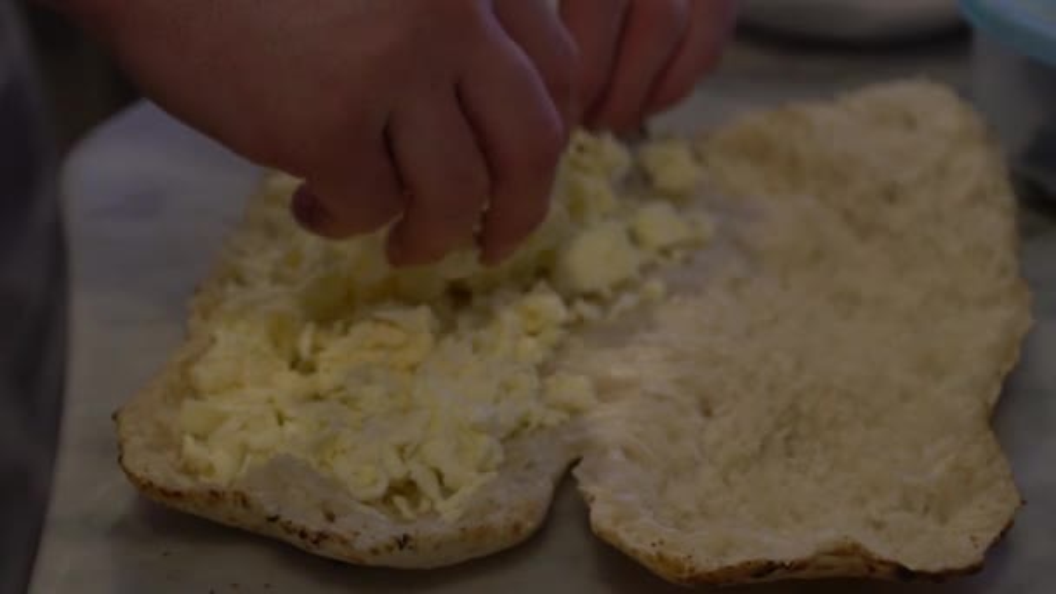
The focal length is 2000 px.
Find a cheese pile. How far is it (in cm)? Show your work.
Position in the image: (424, 336)
Opposite edges: (184, 435), (706, 221)
Size in pixels = √((706 − 184)² + (435 − 221)²) = 564 px
Physical size ≈ 17.0 cm
Depth = focal length × physical size / size in pixels = 2000 × 17.0 / 564 = 60.3 cm
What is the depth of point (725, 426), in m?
0.593
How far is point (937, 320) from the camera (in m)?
0.633
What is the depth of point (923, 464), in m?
0.576
